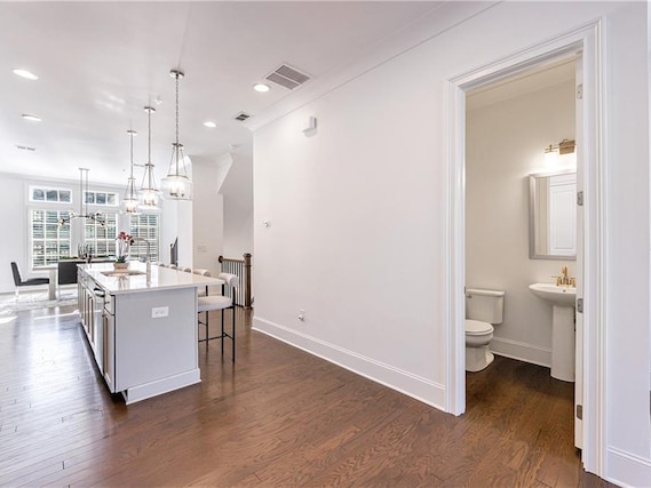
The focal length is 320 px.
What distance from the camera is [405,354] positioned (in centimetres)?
267

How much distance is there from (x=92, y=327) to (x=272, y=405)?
249cm

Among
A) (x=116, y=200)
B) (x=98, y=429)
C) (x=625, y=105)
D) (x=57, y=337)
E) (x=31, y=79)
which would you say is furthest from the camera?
(x=116, y=200)

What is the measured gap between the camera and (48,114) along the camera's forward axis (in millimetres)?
4271

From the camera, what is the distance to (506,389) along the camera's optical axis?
2724 millimetres

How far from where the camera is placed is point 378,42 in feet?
8.84

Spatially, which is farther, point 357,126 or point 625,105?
point 357,126

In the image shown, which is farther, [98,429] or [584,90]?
[98,429]

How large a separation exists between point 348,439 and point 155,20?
332cm

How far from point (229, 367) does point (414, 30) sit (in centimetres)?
350

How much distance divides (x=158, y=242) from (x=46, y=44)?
28.3ft

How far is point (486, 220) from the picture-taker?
144 inches

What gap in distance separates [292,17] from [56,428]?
3.39m

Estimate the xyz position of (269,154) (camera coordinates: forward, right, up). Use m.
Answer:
(4.31, -0.76, 1.22)

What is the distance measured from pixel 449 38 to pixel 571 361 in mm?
2957

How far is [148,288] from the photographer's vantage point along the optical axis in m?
2.58

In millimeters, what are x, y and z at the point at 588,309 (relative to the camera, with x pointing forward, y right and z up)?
(1743, 1469, -364)

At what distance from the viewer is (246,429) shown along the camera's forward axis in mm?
2183

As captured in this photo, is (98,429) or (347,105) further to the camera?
(347,105)

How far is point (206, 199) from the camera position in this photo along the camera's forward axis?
21.9 ft

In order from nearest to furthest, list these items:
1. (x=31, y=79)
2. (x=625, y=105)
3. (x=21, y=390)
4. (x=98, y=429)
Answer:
1. (x=625, y=105)
2. (x=98, y=429)
3. (x=21, y=390)
4. (x=31, y=79)

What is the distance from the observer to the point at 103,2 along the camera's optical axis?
223cm

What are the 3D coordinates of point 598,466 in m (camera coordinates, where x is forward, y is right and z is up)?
(1.70, 1.49, -1.21)
